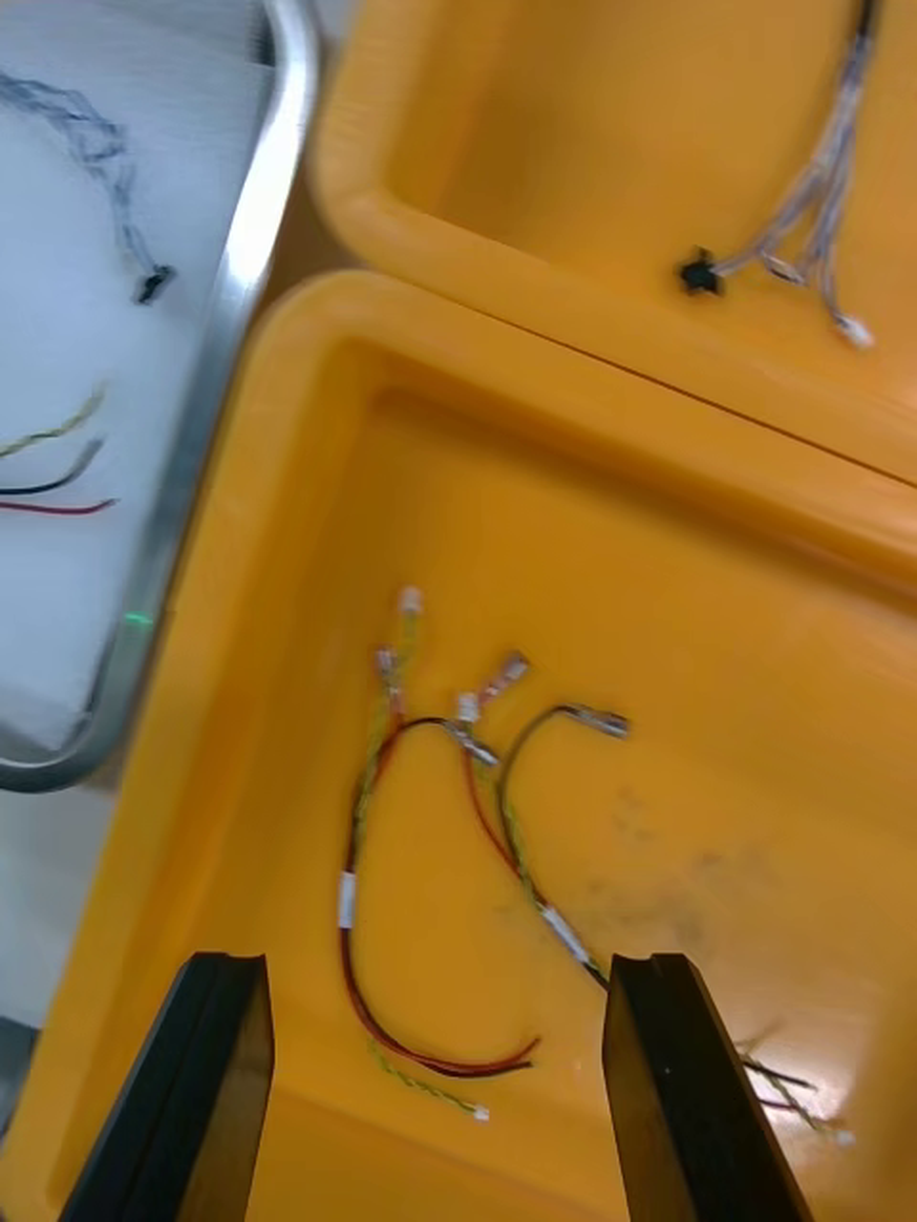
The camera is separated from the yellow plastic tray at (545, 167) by 0.22 m.
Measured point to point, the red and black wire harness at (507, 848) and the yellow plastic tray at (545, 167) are 0.22 m apart.
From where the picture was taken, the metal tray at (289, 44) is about 0.19 m away.
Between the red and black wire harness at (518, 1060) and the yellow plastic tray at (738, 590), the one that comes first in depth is the yellow plastic tray.
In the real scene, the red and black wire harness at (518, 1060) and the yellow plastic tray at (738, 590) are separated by 0.19 m, point to point.
